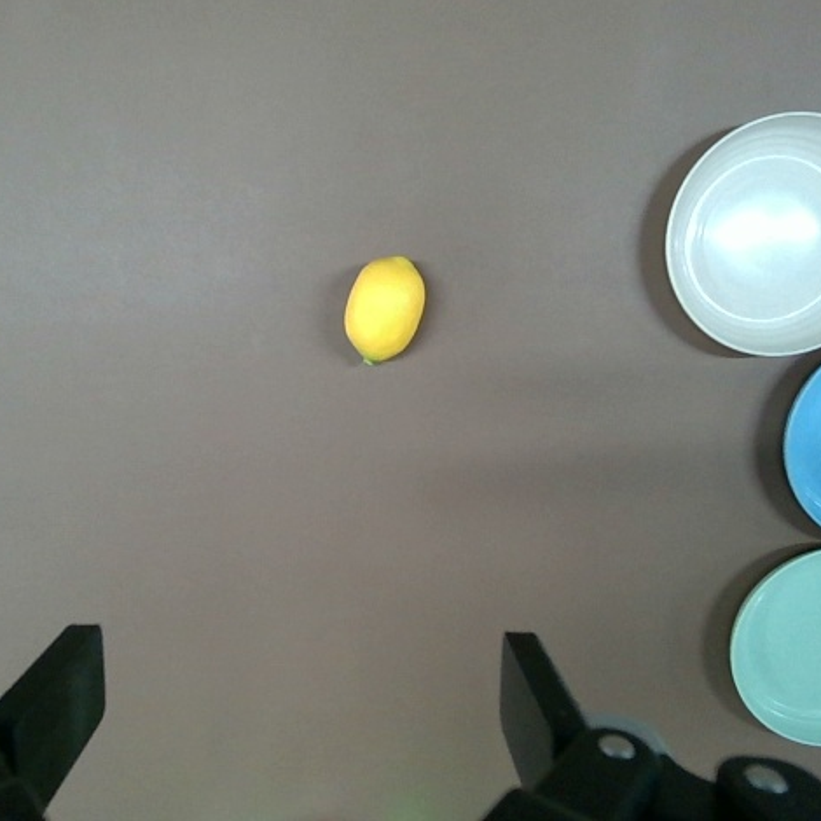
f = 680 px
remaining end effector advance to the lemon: 15 inches
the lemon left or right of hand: Right
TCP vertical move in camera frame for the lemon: Up
